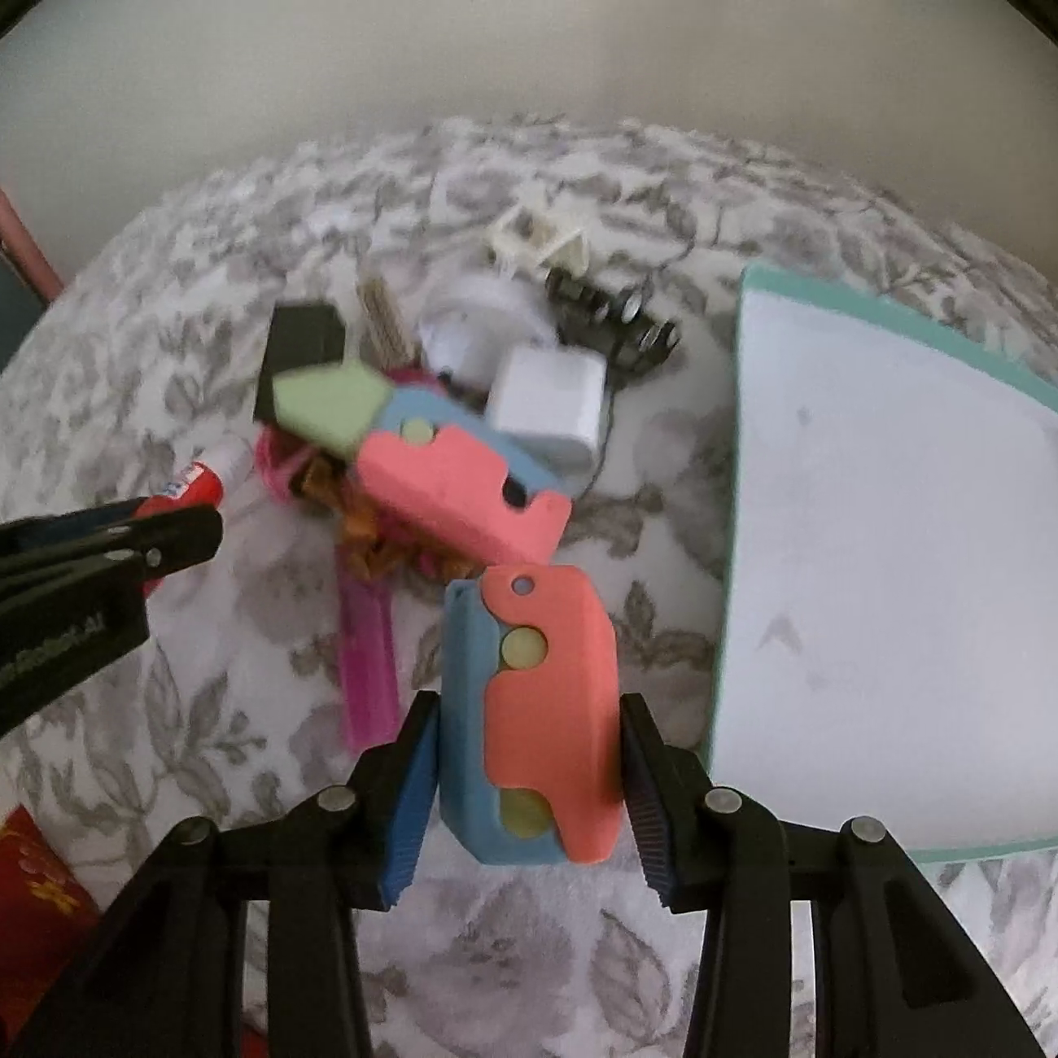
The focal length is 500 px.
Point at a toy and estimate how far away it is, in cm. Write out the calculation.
Location: (530, 659)
Edges: (441, 715), (617, 713)
Span in the image = √((617 - 441)² + (715 - 713)²) = 176 px
Actual span ≈ 3.8 cm
Depth = focal length × actual span / span in the image = 500 × 3.8 / 176 = 10.8 cm
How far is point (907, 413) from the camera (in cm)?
17.4
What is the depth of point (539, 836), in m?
0.092
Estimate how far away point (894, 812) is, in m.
0.123
